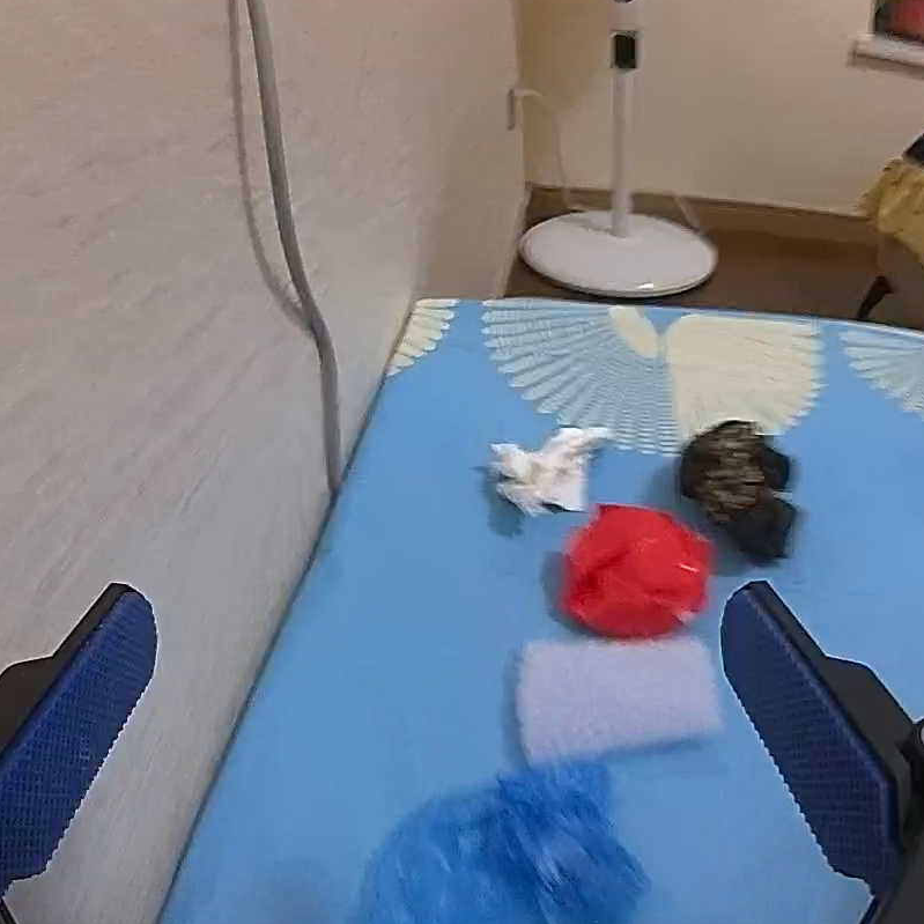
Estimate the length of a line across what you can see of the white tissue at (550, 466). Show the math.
Physical size ≈ 4.4 cm
Endpoints: (550, 438), (552, 511)
Size in the image = √((552 − 550)² + (511 − 438)²) = 73 px
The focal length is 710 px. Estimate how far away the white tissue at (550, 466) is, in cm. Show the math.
Depth = focal length × physical size / size in the image = 710 × 4.4 / 73 = 42.8 cm
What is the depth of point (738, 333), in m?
0.530
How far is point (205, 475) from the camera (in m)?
0.273
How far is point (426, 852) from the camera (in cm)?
23.6
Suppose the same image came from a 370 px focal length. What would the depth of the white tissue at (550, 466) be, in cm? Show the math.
Depth = focal length × physical size / size in the image = 370 × 4.4 / 73 = 22.3 cm
